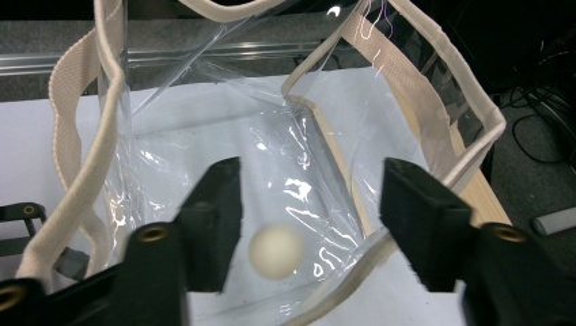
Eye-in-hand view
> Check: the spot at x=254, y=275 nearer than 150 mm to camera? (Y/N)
N
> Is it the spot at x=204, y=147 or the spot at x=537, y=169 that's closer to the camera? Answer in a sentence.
The nearer one is the spot at x=204, y=147.
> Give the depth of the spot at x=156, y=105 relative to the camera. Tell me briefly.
348 mm or so.
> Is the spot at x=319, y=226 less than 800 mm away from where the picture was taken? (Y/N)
Y
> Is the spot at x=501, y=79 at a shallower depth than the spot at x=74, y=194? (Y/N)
N
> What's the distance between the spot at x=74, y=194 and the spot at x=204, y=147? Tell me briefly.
Roughly 248 mm in a straight line.
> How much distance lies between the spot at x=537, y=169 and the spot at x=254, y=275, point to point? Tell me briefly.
1467 mm
